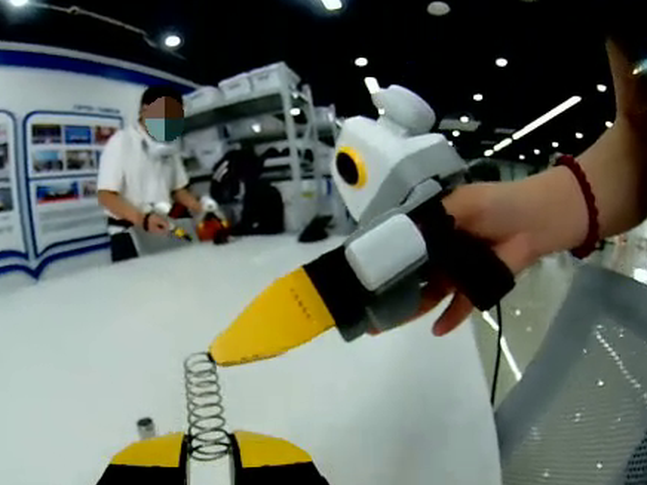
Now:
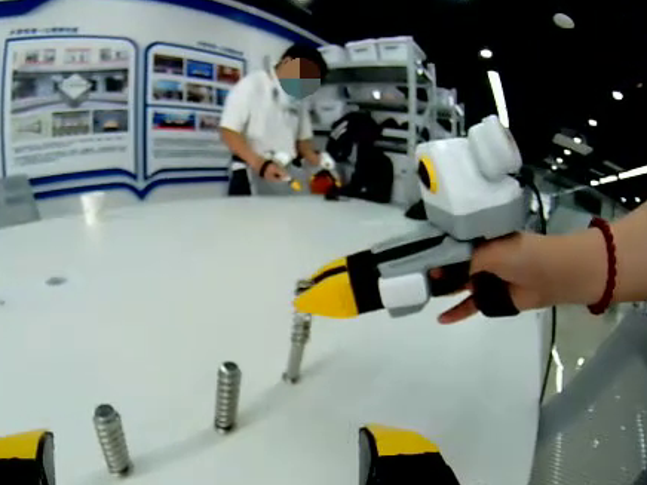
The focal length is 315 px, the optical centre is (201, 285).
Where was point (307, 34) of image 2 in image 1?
[182, 81]
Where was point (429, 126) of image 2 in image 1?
[311, 147]
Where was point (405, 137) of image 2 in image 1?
[288, 163]
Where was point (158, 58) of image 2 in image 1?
[36, 128]
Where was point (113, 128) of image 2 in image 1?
out of view
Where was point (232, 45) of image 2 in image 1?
[108, 104]
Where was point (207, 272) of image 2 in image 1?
[77, 358]
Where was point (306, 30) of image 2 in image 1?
[180, 76]
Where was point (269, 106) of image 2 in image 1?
[140, 159]
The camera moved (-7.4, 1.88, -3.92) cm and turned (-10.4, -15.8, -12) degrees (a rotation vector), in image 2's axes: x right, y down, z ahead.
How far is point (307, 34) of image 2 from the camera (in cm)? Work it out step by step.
Match in image 1: (182, 81)
Lens distortion: too large to triangulate
Estimated depth ≈ 253.3 cm
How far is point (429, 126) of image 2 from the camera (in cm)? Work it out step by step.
Match in image 1: (311, 147)
Lens distortion: too large to triangulate
Estimated depth ≈ 211.1 cm
